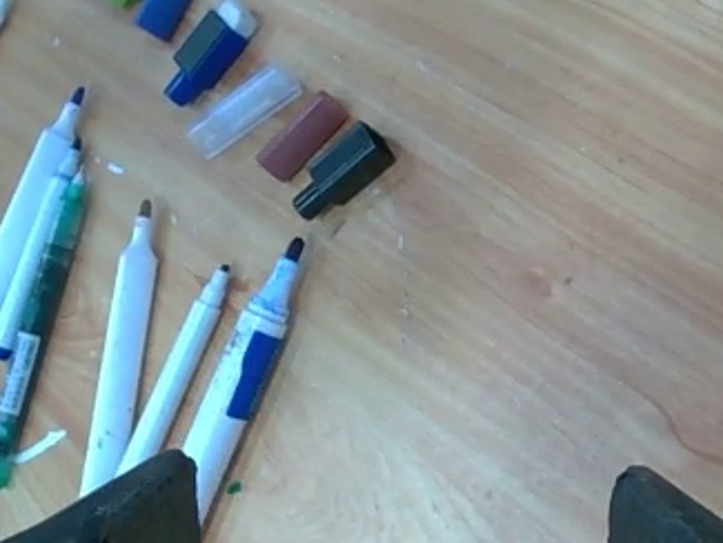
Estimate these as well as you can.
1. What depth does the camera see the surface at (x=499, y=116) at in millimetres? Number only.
282
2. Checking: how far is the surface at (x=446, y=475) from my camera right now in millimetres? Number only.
265
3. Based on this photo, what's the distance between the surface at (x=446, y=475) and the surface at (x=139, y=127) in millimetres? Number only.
180
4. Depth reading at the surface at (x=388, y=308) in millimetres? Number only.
287
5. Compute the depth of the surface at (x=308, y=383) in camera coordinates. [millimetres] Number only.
297
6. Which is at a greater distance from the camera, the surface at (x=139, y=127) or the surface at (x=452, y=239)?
surface at (x=139, y=127)
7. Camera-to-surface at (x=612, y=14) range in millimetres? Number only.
271
